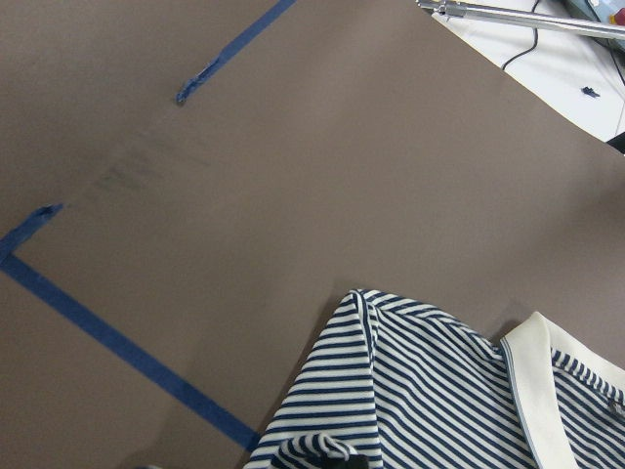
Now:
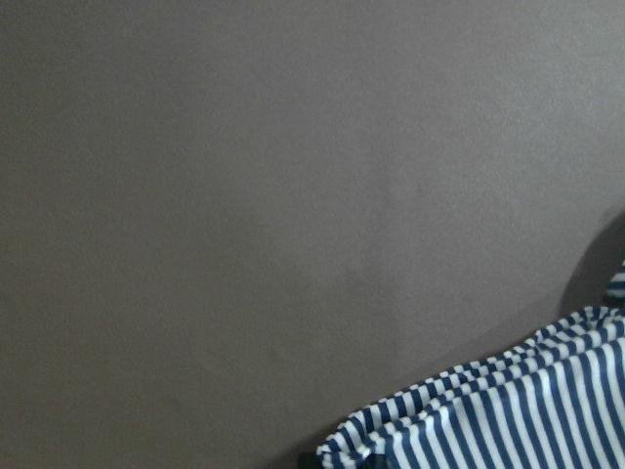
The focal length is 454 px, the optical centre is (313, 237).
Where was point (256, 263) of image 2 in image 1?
out of view
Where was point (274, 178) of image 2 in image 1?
out of view
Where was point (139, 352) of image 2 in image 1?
out of view
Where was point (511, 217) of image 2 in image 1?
out of view
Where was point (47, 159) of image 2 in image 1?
out of view
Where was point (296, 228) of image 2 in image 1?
out of view
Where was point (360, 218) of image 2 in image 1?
out of view
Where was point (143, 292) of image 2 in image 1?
out of view
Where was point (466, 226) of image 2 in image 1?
out of view
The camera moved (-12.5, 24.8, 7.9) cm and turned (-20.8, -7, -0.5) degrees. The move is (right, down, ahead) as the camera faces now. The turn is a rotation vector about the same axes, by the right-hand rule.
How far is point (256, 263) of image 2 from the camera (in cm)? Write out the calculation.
Match in image 1: out of view, so can't triangulate
Estimated depth ≈ 15.7 cm
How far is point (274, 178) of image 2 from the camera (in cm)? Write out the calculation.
Match in image 1: out of view, so can't triangulate
Estimated depth ≈ 15.9 cm
